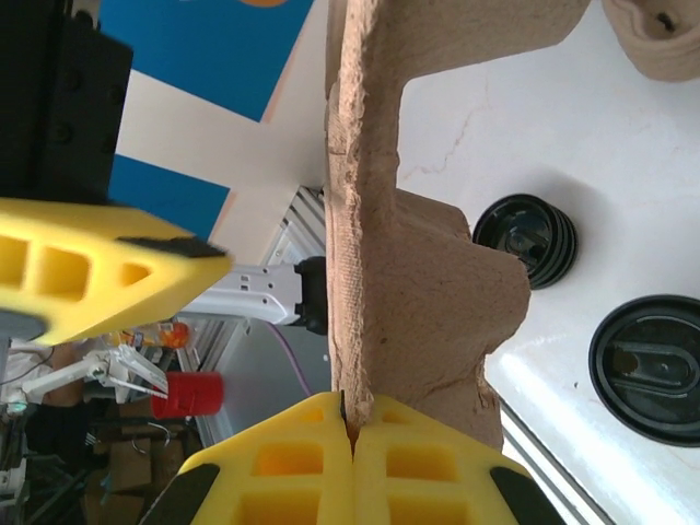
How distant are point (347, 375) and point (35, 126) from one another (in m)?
0.119

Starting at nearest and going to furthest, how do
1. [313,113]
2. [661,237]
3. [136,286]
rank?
[136,286]
[661,237]
[313,113]

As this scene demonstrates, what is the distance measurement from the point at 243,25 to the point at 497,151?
400 millimetres

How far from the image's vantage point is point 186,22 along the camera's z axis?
573mm

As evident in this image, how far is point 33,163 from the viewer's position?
0.127 m

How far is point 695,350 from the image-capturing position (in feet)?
0.788

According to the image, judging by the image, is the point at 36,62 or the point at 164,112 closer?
the point at 36,62

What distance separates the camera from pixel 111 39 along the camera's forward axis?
0.135 metres

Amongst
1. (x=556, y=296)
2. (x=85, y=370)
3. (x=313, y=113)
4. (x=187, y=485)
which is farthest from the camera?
(x=85, y=370)

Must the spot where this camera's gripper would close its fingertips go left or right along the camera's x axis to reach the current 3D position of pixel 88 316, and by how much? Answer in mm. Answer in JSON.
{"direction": "left", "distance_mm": 56}

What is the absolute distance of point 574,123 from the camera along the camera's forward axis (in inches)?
17.20

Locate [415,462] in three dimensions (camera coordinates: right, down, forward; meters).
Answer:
(0.011, 0.033, 0.071)

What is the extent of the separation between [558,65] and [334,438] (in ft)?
1.689

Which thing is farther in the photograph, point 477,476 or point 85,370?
point 85,370

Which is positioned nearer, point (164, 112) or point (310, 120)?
point (164, 112)

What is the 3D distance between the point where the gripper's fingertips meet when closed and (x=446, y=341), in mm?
32

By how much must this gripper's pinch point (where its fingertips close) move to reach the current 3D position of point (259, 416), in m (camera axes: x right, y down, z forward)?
(-0.162, 0.246, 0.686)

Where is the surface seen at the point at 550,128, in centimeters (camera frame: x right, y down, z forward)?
(21.7, -14.3, 45.6)

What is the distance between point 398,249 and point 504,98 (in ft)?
1.586

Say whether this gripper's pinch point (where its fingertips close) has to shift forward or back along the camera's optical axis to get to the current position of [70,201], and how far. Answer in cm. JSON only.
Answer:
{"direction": "forward", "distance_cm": 3.5}

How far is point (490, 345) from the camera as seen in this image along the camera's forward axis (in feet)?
0.395

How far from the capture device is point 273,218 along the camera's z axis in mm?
823

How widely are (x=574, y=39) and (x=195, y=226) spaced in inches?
24.29

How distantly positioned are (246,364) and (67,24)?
78.2 cm

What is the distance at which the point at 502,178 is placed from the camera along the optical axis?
489mm

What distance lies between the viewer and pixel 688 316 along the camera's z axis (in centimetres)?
24.5

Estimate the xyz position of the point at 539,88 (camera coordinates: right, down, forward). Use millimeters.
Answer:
(213, -194, 474)
